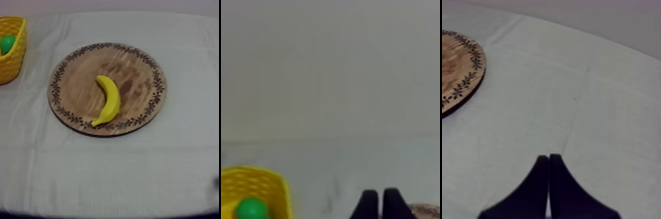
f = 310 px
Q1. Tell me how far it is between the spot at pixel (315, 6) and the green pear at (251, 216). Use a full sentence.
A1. Going straight from the spot at pixel (315, 6) to the green pear at (251, 216) covers 40.8cm.

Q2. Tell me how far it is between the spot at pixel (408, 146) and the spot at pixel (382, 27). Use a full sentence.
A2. Going straight from the spot at pixel (408, 146) to the spot at pixel (382, 27) covers 35.4cm.

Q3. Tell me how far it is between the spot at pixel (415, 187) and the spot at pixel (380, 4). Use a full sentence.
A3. Going straight from the spot at pixel (415, 187) to the spot at pixel (380, 4) covers 43.8cm.

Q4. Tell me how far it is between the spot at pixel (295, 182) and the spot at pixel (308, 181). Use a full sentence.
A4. Going straight from the spot at pixel (295, 182) to the spot at pixel (308, 181) covers 3.2cm.

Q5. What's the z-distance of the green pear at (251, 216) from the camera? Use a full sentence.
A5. The distance from the camera to the green pear at (251, 216) is 54.4cm.

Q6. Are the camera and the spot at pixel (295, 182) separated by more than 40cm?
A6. yep

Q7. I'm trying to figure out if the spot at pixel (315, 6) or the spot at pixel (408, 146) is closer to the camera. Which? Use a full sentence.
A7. Comparing the spot at pixel (315, 6) and the spot at pixel (408, 146), the smaller distance from the camera belongs to the spot at pixel (315, 6).

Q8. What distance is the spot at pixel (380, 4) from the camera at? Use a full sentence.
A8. Measured from the camera, the spot at pixel (380, 4) is 54.2cm away.

